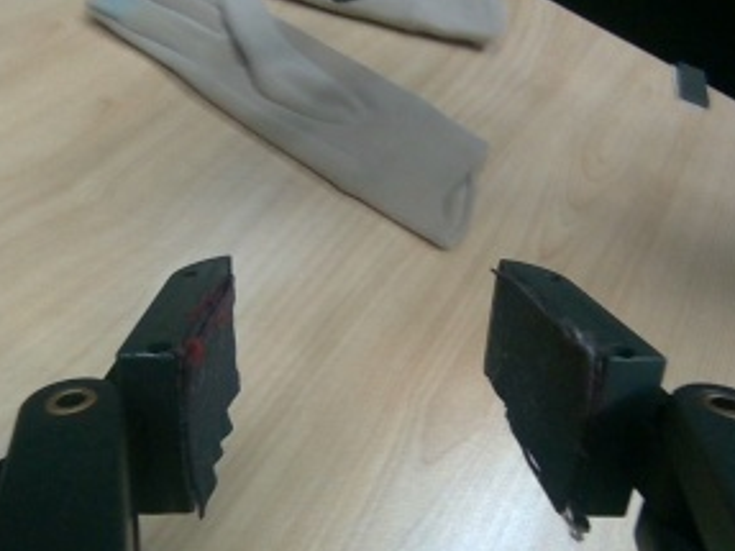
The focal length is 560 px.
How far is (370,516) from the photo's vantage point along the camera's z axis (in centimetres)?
19.8

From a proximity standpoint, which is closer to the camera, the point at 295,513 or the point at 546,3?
the point at 295,513

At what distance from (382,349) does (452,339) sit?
1.30 inches

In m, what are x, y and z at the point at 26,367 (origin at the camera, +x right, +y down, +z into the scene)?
(-0.126, 0.034, 0.192)

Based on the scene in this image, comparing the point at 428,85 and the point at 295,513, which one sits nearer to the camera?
the point at 295,513

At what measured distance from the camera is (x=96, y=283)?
0.714ft

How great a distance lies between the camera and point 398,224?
278 mm

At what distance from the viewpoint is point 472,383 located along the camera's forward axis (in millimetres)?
239

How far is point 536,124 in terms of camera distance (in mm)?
350

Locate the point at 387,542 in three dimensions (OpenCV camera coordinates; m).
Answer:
(0.007, 0.094, 0.195)

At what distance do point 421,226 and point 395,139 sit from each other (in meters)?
0.055

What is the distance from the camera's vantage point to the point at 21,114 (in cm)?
25.5

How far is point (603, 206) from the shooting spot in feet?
1.060

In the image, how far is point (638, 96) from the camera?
1.297ft

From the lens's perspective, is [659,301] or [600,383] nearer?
[600,383]

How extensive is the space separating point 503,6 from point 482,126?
4.43 inches

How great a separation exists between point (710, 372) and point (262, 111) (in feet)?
0.832

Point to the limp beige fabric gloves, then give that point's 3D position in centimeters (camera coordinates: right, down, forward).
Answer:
[334,98], at (-1.9, -9.7, 30.6)
